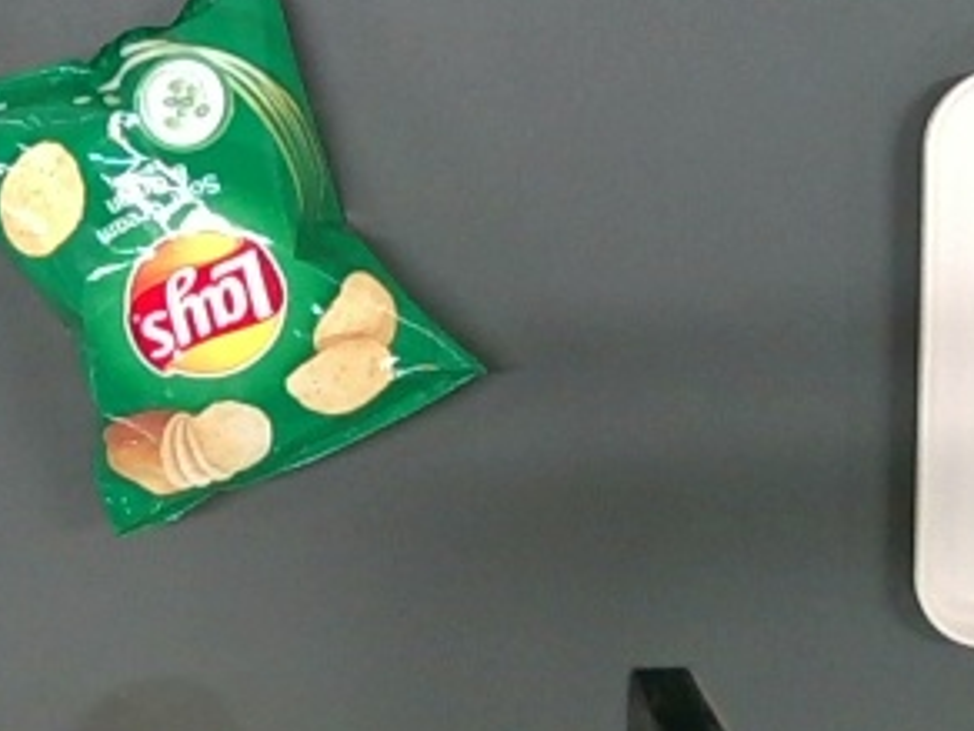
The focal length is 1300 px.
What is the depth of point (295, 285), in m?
0.508
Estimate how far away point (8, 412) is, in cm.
56.6
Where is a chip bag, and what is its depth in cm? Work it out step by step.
Position in the image: (151, 175)
Opposite edges: (96, 57), (306, 463)
Size in the image = sqrt((306 - 96)^2 + (463 - 57)^2) = 457 px
Actual size ≈ 18.3 cm
Distance = focal length * actual size / size in the image = 1300 * 18.3 / 457 = 52.1 cm
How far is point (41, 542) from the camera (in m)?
0.575
